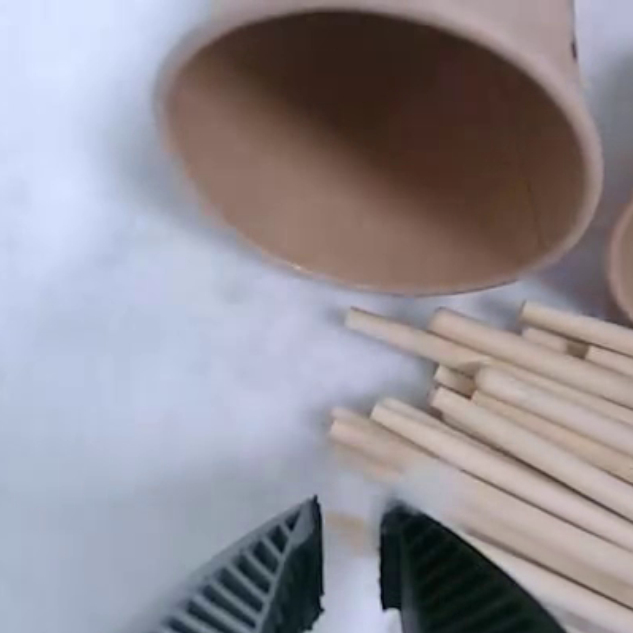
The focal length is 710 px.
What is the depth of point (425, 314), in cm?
15.7
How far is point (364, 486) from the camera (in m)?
0.147
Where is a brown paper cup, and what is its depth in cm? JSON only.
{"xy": [400, 146], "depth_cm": 16.3}
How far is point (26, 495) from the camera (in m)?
0.145
